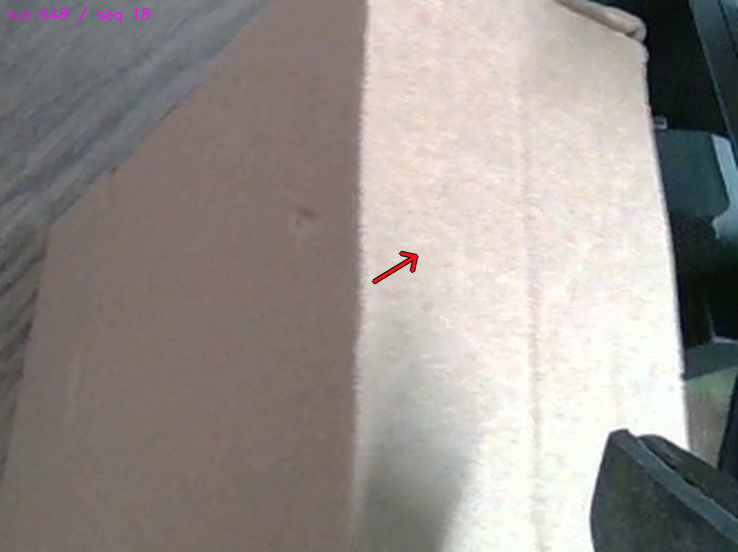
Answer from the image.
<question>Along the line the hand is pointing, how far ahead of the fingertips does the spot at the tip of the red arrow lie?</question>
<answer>About 3.0 cm along the axis.</answer>
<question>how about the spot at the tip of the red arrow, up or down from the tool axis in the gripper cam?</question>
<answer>The gripper should go up.</answer>
